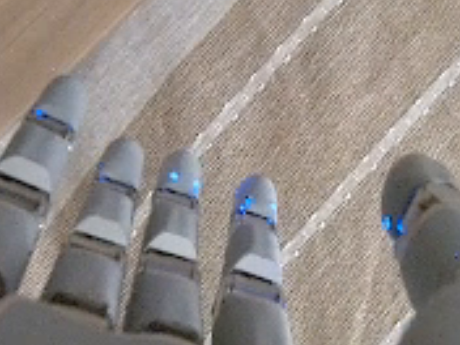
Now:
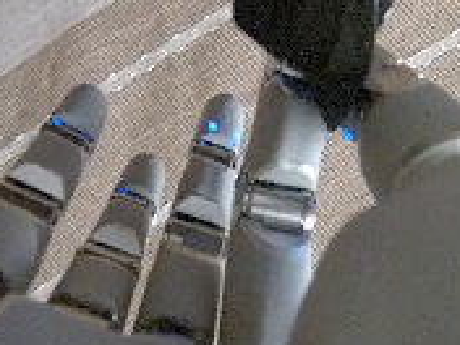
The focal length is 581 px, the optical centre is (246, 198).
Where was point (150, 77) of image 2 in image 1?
[263, 95]
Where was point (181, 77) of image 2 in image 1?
[294, 86]
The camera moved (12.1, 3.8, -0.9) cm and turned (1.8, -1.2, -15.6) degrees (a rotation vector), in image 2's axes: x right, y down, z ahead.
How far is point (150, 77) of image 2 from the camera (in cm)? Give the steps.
In image 1: (263, 95)
Lens distortion: small, but non-square pixels can throw off triangulation
Estimated depth ≈ 48.2 cm
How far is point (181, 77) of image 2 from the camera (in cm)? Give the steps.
In image 1: (294, 86)
Lens distortion: small, but non-square pixels can throw off triangulation
Estimated depth ≈ 48.1 cm
